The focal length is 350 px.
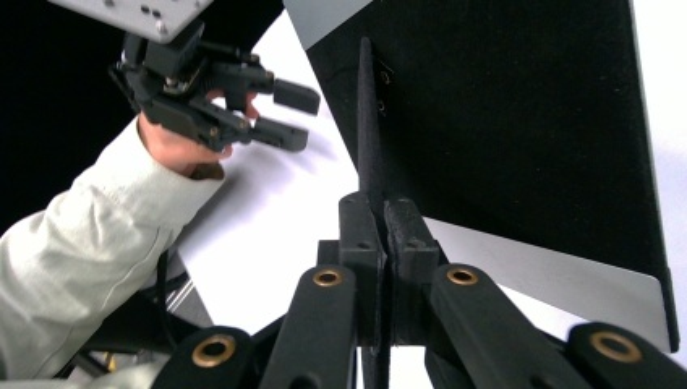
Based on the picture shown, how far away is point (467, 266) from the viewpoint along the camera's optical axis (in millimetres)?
74

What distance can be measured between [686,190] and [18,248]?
0.512m

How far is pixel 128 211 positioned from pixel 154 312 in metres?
0.239

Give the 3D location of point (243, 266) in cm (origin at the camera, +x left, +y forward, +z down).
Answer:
(9.2, 32.8, 6.7)

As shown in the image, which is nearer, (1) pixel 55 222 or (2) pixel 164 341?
(1) pixel 55 222

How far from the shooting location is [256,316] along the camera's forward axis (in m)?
0.293

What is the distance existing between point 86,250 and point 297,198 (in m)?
0.210

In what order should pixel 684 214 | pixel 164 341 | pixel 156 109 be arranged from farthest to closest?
pixel 164 341 → pixel 156 109 → pixel 684 214

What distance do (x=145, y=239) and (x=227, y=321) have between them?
0.399 ft

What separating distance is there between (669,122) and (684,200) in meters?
0.048

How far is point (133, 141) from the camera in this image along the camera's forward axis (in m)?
0.305

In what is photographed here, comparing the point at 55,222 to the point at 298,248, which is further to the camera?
the point at 55,222

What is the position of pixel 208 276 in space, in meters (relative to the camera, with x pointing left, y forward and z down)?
(0.134, 0.348, 0.081)

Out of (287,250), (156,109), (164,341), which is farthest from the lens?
(164,341)

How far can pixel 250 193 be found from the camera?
1.215 ft

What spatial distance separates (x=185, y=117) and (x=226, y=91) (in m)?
0.059

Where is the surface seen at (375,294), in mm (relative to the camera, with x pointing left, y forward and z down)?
(-7, 78, 22)

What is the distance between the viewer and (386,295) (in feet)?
0.272

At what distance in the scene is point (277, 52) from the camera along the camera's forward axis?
46.7cm

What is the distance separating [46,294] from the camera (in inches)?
13.52

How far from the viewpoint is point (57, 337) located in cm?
36.6

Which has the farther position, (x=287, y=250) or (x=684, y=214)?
(x=287, y=250)

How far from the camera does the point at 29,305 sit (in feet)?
1.120
